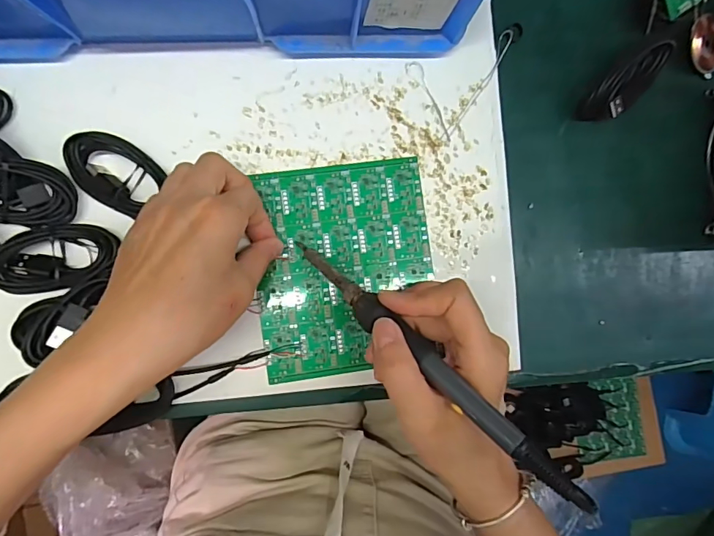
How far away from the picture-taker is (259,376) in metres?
0.313

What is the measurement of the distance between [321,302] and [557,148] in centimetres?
20.9

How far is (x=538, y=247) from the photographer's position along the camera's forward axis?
13.32 inches

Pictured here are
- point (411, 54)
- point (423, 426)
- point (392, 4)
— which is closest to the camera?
point (423, 426)

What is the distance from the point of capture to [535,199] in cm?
33.7

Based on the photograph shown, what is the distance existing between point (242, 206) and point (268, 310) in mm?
89

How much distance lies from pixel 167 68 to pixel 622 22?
0.332 meters

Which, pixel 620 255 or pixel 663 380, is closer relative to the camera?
pixel 620 255

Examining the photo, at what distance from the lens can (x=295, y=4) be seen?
0.287 metres

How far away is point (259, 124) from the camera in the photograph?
32.2 cm

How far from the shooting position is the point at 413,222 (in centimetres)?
32.7

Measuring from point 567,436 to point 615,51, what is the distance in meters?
0.673

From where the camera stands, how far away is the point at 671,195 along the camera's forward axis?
0.350 m

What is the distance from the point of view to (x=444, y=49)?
323 mm

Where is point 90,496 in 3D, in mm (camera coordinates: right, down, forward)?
(-456, 391, 781)

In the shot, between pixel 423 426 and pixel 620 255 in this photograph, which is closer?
pixel 423 426

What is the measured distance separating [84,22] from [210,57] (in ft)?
0.254

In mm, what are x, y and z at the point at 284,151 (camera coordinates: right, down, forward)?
(-51, -82, 323)

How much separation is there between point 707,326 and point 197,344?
36.3cm

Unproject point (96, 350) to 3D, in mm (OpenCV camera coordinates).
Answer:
(-116, 37, 204)

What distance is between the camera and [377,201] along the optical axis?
0.326m

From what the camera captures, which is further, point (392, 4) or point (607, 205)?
point (607, 205)

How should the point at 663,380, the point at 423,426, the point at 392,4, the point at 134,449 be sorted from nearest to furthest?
the point at 423,426
the point at 392,4
the point at 134,449
the point at 663,380
